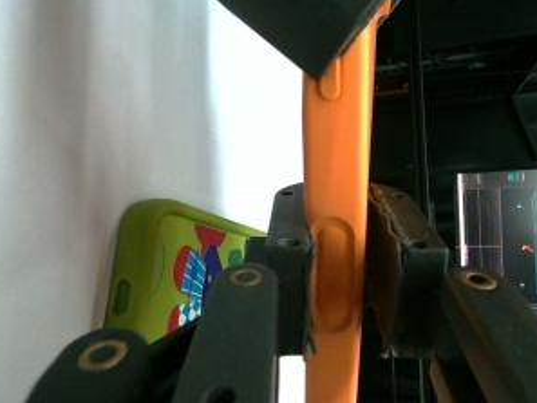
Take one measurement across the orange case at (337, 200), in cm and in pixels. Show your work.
Real span ~ 1.3 cm
Endpoints: (305, 198), (366, 203)
Apparent span = sqrt((366 - 305)**2 + (203 - 198)**2) = 61 px
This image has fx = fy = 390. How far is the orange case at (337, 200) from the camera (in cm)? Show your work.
Depth = focal length * real span / apparent span = 390 * 1.3 / 61 = 8.3 cm
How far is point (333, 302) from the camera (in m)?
0.09
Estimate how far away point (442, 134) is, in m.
1.45
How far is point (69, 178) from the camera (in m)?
0.12
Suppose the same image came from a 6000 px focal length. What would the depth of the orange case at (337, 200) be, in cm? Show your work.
Depth = focal length * real span / apparent span = 6000 * 1.3 / 61 = 127.9 cm
